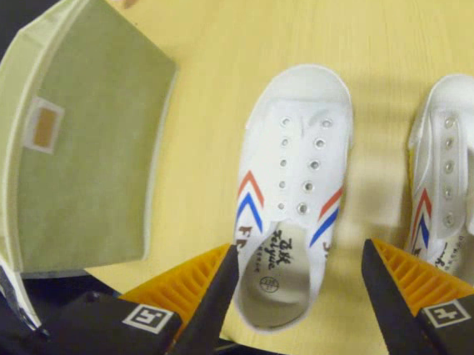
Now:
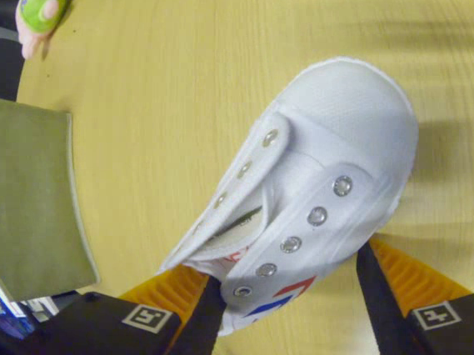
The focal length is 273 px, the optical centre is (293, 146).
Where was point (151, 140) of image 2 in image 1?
hidden
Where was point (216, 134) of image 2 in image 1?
[390, 120]
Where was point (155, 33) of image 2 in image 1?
[322, 22]
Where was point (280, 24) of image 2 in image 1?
[444, 55]
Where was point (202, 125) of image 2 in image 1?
[377, 111]
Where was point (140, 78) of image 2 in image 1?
[302, 55]
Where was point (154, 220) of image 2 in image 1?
hidden
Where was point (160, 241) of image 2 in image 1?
hidden
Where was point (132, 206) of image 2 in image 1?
hidden
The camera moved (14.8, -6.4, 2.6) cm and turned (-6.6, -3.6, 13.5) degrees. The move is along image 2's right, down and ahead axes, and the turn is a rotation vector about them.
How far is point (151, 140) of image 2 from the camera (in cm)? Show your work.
Same point in image 1: hidden, so can't triangulate
Depth by eye ≈ 22.2 cm
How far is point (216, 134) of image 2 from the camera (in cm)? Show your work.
Same point in image 1: (390, 120)
Lens distortion: too large to triangulate
Depth by eye ≈ 19.9 cm
